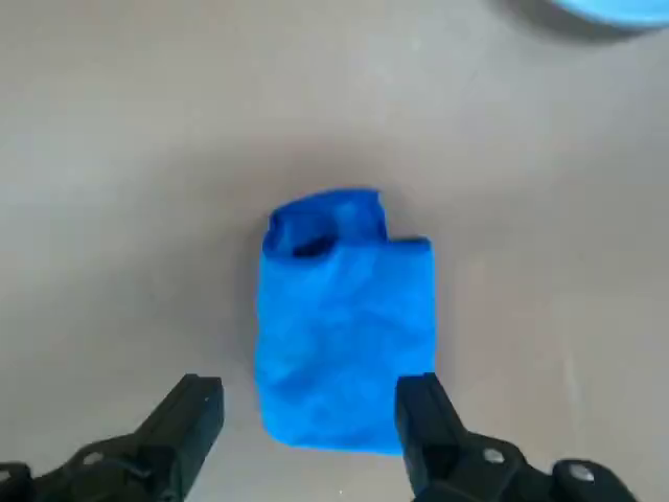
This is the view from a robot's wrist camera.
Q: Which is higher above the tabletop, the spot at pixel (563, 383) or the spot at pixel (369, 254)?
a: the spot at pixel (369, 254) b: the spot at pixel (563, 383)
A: a
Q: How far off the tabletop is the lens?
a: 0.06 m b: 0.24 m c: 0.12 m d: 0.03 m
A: b
